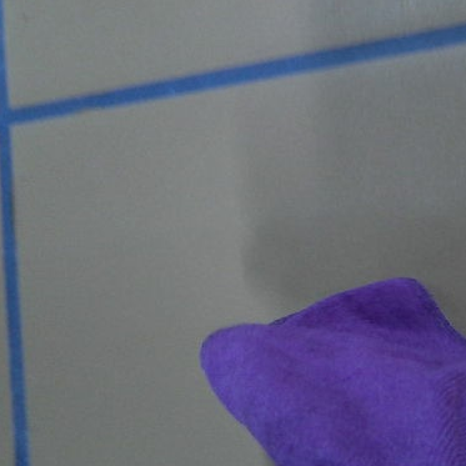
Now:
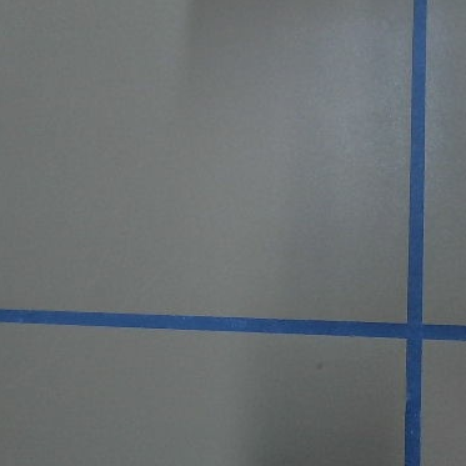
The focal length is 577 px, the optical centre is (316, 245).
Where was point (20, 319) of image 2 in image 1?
[173, 91]
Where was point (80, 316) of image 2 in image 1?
[254, 70]
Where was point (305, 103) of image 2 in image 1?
out of view
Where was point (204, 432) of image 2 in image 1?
[464, 183]
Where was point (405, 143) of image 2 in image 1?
out of view
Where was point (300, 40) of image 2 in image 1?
out of view
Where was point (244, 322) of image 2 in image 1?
out of view
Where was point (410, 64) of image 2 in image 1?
out of view
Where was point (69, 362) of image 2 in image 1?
[254, 132]
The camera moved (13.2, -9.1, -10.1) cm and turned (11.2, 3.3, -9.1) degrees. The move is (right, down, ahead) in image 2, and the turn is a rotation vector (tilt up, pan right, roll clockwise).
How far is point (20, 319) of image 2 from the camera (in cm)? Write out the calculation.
In image 1: (173, 91)
Lens distortion: small
Corrected for the turn = (173, 91) rotated by (-11.2, -3.3, 9.1) degrees = (160, 183)
Shift in x = 160 - 20 = 140 px
Pixels from centre = 160 - 316 = -156 px
Depth = (focal length × move right - pixels from centre × move ahead) / shift = (577 × 13.2 - (-156) × (-10.1)) / 140 = (7616.4 - 1575.6) / 140 = 6040.8 / 140 = 43.1 cm
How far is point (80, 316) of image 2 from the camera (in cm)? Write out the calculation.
In image 1: (254, 70)
Lens distortion: small
Corrected for the turn = (254, 70) rotated by (-11.2, -3.3, 9.1) degrees = (242, 177)
Shift in x = 242 - 80 = 162 px
Pixels from centre = 242 - 316 = -74 px
Depth = (focal length × move right - pixels from centre × move ahead) / shift = (577 × 13.2 - (-74) × (-10.1)) / 162 = (7616.4 - 747.4) / 162 = 6869 / 162 = 42.4 cm
